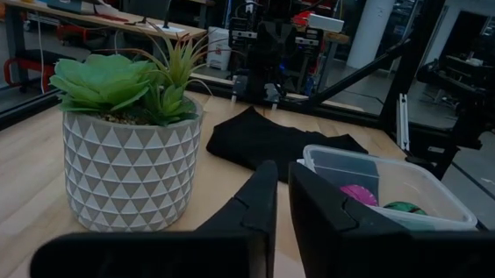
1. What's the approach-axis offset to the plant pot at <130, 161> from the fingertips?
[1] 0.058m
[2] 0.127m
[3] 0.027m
2
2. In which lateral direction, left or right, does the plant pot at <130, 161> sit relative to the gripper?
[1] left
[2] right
1
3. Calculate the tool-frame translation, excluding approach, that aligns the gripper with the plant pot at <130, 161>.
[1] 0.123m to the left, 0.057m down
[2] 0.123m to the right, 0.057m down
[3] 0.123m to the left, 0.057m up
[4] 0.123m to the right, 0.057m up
1
